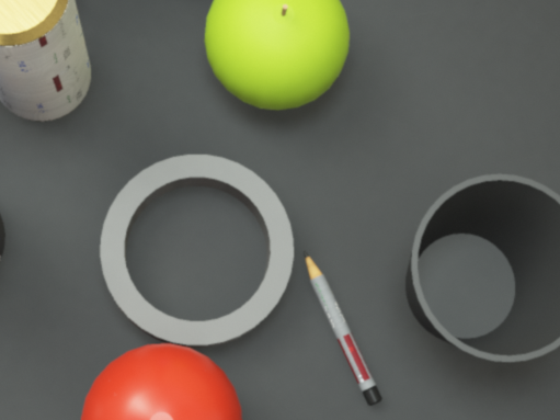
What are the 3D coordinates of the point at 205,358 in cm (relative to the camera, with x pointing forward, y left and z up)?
(55.5, 3.7, -7.3)

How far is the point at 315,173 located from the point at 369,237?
0.046 m

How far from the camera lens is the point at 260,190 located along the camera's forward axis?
0.595 meters

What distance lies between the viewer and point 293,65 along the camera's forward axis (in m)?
0.568

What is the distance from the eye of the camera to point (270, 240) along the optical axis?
0.591m

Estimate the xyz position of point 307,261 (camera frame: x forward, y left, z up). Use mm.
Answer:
(609, -15, -28)

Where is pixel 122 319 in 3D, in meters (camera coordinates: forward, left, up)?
(0.600, 0.084, -0.058)

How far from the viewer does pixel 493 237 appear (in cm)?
61.5

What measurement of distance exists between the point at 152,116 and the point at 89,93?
0.037 m

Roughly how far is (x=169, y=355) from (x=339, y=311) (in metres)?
0.107

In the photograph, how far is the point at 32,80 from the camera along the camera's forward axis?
540 millimetres

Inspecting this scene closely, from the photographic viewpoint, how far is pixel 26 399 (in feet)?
1.930

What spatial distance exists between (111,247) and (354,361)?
14.2cm

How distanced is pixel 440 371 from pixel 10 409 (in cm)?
22.9

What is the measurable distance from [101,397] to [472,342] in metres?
0.194

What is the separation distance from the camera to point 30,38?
489 mm

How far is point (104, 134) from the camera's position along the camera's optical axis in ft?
2.026

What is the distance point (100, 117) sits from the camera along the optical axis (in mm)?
619
